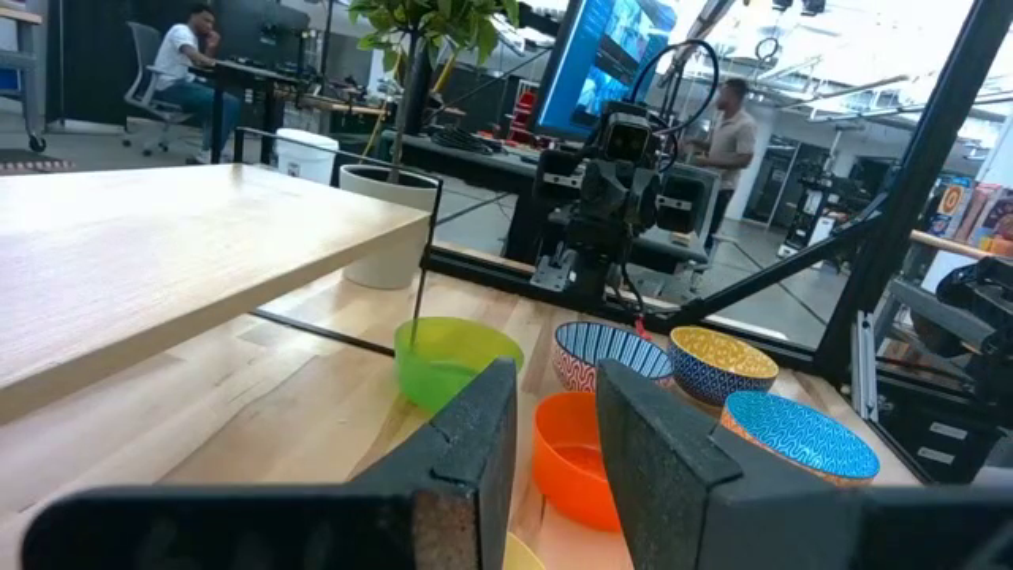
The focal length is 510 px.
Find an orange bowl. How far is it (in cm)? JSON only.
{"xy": [567, 464], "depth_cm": 33.0}
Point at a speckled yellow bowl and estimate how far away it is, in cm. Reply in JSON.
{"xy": [722, 366], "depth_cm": 56.8}
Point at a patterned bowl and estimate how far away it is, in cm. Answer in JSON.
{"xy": [779, 425], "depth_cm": 45.5}
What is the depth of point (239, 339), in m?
0.47
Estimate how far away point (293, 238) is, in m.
0.31
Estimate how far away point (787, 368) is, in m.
0.73
